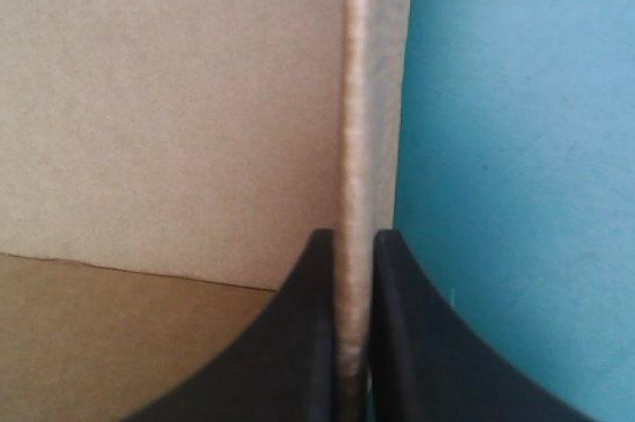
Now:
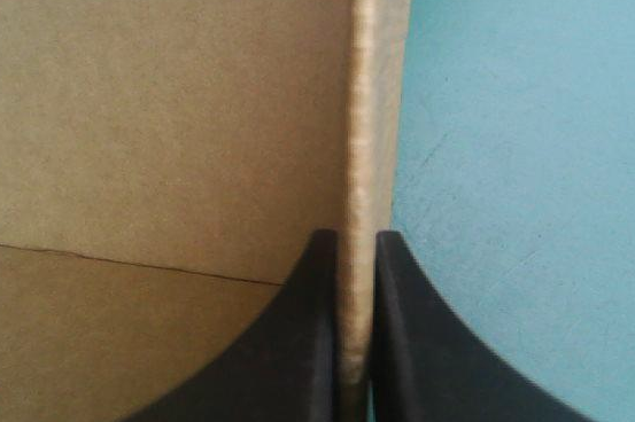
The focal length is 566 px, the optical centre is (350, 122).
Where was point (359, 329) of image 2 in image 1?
moved
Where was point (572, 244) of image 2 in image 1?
[521, 169]
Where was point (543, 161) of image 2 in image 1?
[481, 46]
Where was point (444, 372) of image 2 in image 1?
on the gripper
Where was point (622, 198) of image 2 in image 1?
[604, 93]
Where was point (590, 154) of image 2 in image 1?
[556, 27]
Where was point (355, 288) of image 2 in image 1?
moved
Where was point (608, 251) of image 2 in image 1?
[575, 175]
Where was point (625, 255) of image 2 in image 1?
[602, 178]
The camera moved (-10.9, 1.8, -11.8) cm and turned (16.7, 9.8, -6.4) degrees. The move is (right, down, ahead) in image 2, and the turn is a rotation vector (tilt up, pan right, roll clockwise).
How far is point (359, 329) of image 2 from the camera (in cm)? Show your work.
Match in image 1: it moved, so can't triangulate
Estimated depth ≈ 9.8 cm
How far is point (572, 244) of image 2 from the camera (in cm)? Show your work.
Match in image 1: (521, 169)
Lens distortion: small
Corrected for the turn = (521, 169) rotated by (-16.7, -9.8, 6.4) degrees = (412, 354)
Disparity in x = 412 - 572 = -160 px
Pixels from centre = 412 - 350 = 62 px
Depth = (focal length * move right - pixels from centre * move ahead) / disparity = (566 * (-10.9) - 62 * (-11.8)) / (-160) = (-6169.4 - (-731.6)) / (-160) = -5437.8 / (-160) = 34.0 cm
